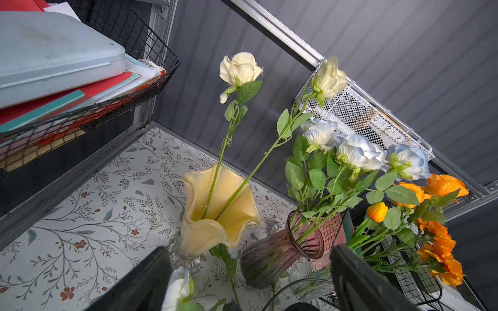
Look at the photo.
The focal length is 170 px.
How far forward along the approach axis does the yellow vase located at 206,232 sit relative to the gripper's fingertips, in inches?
5.3 in
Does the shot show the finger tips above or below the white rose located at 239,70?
below
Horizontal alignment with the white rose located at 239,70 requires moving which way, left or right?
left
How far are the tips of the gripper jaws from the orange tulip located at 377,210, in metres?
0.425 m
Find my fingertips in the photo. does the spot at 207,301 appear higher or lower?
lower
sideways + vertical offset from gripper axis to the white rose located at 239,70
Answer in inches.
0.6 in to the left and 2.9 in up
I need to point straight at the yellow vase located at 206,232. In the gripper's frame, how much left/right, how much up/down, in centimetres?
6.7 cm to the left and 14.2 cm down
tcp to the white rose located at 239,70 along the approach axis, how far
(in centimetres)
28.4 cm
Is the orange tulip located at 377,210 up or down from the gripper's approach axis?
down
